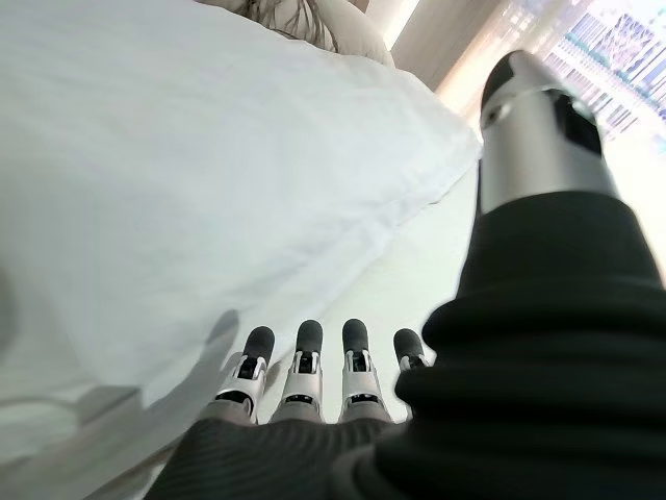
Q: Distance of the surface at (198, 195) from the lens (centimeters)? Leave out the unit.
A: 28.9
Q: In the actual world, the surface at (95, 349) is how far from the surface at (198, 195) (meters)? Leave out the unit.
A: 0.144
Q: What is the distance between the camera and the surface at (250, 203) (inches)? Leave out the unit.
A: 12.0
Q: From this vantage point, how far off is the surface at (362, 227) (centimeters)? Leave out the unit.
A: 35.2
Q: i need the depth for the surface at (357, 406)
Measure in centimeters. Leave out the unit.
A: 9.1
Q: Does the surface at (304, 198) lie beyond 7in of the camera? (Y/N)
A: Y
